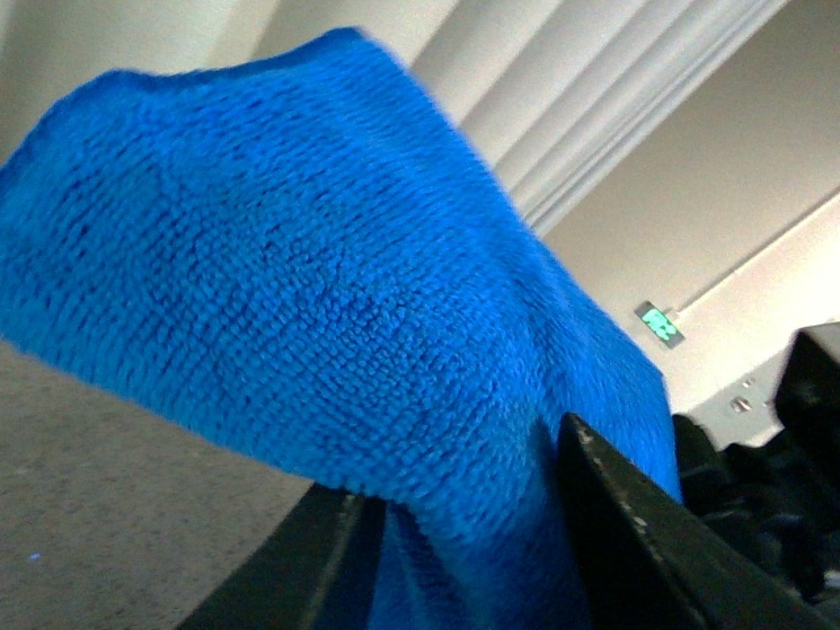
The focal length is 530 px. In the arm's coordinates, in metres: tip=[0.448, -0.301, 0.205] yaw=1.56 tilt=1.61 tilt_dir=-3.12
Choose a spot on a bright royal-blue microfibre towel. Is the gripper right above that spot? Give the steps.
Bright royal-blue microfibre towel: pixel (267, 250)
Spot straight below the gripper: (465, 433)
Offset right in the picture ≈ -0.048 m
Offset up in the picture ≈ -0.005 m, ignoring height (the point only appears above the landing spot because of the viewpoint)
Picture right, in the arm's axes = (cos(yaw), sin(yaw)) = (cos(1.56), sin(1.56)) = (0.011, 1.000)
Picture up, in the arm's axes = (-sin(yaw), cos(yaw)) = (-1.000, 0.011)
Move = offset right × picture right + offset up × picture up = -0.048 × (0.011, 1.000) + (-0.005) × (-1.000, 0.011) = (0.004, -0.048) m
New position = tip + move = (0.448, -0.301) + (0.004, -0.048) = (0.452, -0.349) m
Length of the move = √(0.004² + (-0.048)²) = 0.048 m
Lined up (within 0.02 m)? 0.048 ≥ 0.02, so no
